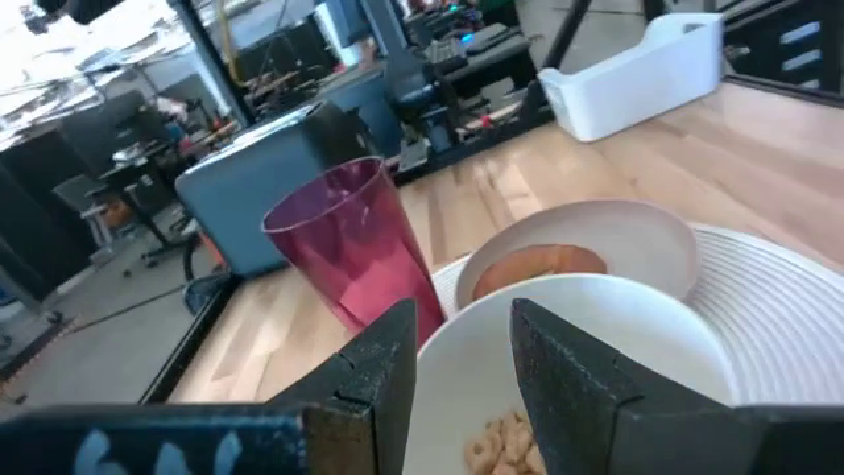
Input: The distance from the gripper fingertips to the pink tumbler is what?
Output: roughly 15.6 cm
